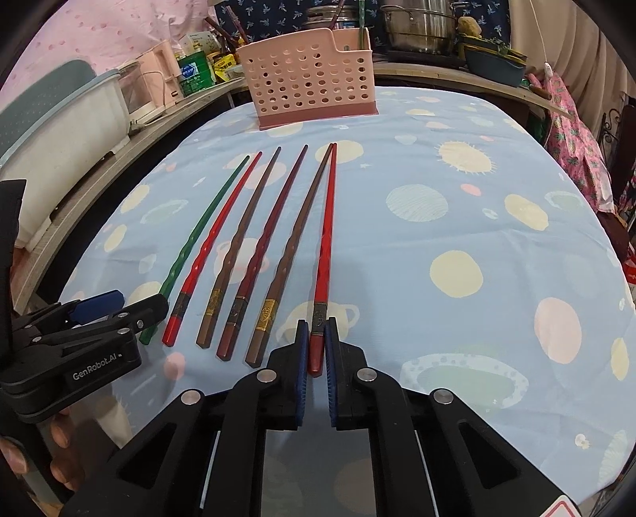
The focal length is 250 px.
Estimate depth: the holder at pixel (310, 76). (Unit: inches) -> 10.3 in
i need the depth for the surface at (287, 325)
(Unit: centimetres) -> 13.5 cm
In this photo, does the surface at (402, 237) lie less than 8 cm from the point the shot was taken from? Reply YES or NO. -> NO
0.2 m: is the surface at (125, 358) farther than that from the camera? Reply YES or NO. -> NO
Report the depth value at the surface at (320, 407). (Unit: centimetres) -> 10.4 cm
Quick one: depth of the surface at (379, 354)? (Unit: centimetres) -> 11.6 cm
